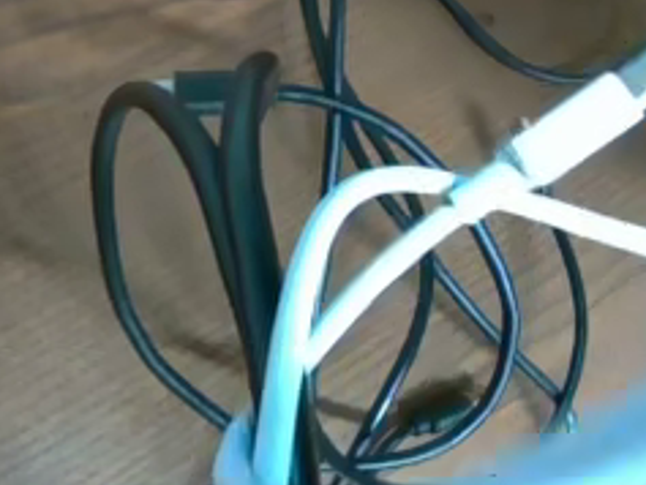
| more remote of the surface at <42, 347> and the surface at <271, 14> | The surface at <271, 14>. |
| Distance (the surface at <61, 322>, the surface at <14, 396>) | 1.0 inches. |
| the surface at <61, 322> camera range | 10.8 inches. |
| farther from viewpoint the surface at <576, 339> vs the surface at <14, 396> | The surface at <576, 339>. |
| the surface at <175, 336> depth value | 11.4 inches. |
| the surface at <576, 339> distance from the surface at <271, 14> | 6.8 inches. |
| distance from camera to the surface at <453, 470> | 12.8 inches. |
